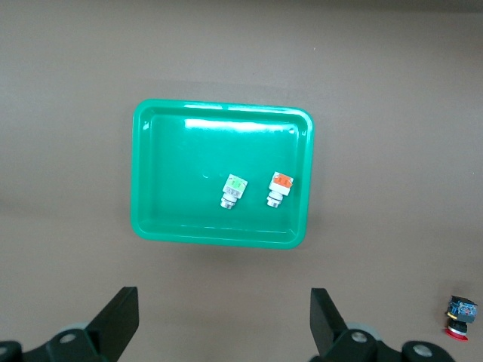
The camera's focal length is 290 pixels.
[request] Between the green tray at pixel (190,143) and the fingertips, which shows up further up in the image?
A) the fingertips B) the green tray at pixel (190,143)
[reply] B
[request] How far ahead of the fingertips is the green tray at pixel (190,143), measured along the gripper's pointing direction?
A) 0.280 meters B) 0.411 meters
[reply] B
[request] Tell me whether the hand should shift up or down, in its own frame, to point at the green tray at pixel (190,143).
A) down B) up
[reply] B
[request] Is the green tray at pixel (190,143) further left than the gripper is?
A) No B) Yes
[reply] B
